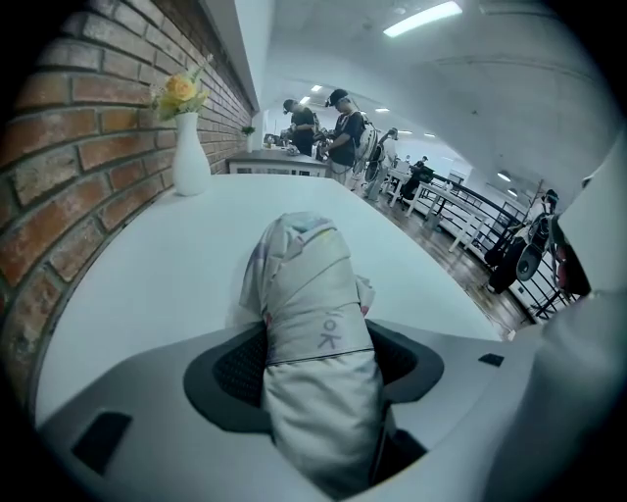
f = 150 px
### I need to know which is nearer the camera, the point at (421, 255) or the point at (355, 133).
the point at (421, 255)

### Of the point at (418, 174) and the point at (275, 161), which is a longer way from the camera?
the point at (418, 174)

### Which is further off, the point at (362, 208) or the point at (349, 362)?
the point at (362, 208)

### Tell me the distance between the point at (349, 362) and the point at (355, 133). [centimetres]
169.5 cm

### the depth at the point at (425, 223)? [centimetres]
262.0 cm

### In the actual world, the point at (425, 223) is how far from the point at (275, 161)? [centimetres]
306.9 cm

